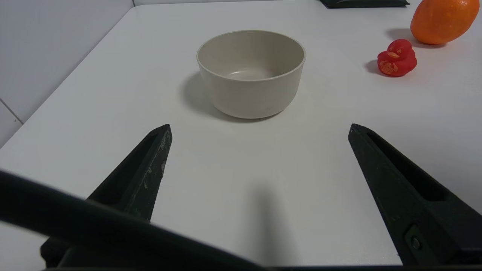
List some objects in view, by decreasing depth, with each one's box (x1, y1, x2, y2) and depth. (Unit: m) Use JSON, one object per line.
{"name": "orange fruit", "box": [410, 0, 480, 44], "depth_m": 0.339}
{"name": "beige bowl", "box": [197, 30, 306, 119], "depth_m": 0.312}
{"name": "red rubber duck", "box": [377, 39, 417, 77], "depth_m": 0.293}

